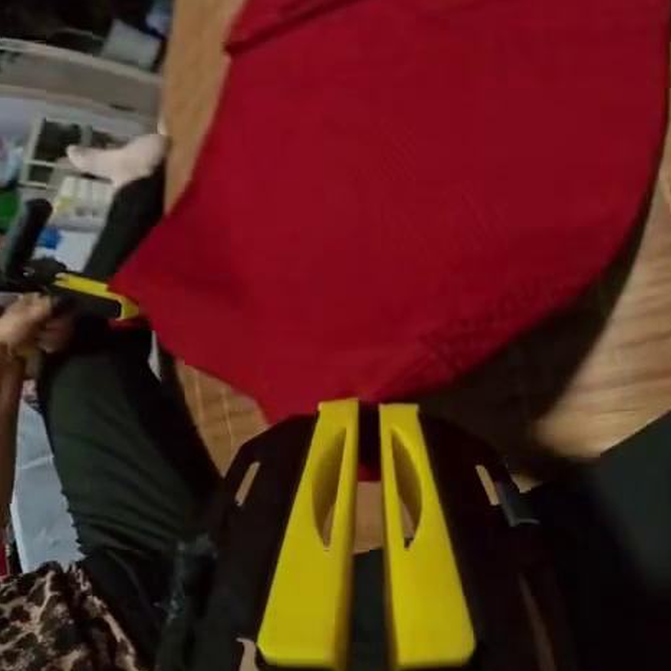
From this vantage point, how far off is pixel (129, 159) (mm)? around 724mm
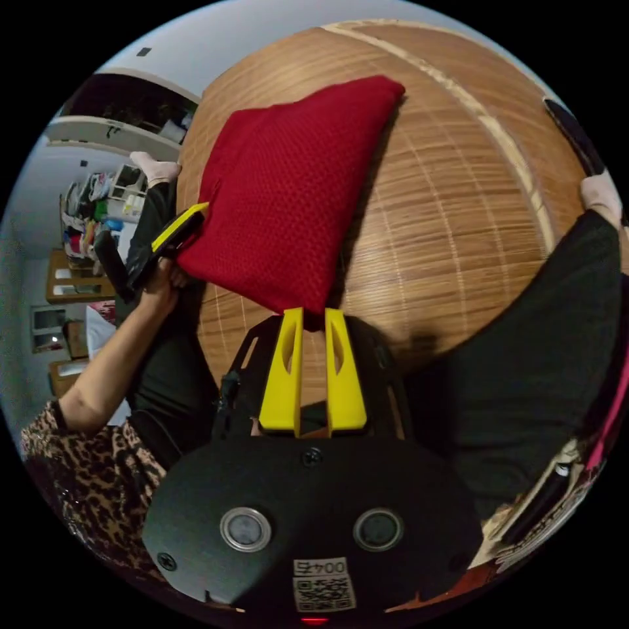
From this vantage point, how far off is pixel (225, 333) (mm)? around 309mm
